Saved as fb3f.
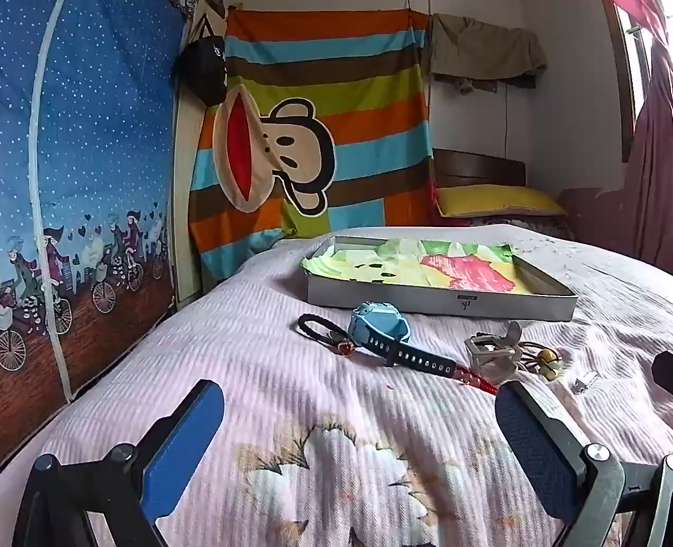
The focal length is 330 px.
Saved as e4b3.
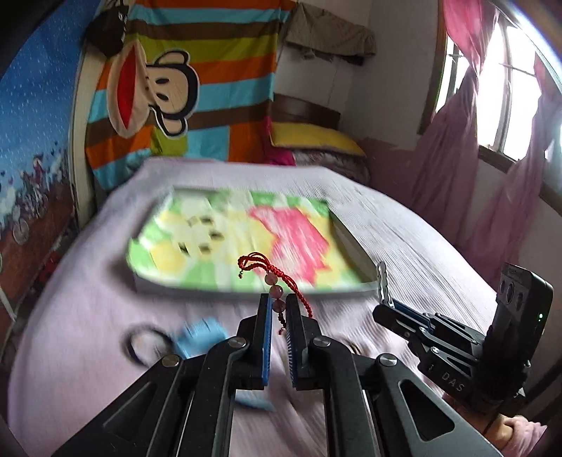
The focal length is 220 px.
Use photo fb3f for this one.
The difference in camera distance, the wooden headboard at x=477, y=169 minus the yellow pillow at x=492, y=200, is 0.4 m.
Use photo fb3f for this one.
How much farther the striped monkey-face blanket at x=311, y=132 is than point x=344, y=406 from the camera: 1.5 m.
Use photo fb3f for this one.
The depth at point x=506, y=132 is 1.7 m.
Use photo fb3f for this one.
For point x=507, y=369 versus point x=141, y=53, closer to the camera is point x=507, y=369.
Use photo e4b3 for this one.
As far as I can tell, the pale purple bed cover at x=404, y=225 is 0.5 m from the camera.
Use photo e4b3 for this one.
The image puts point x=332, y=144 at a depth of 1.2 m.
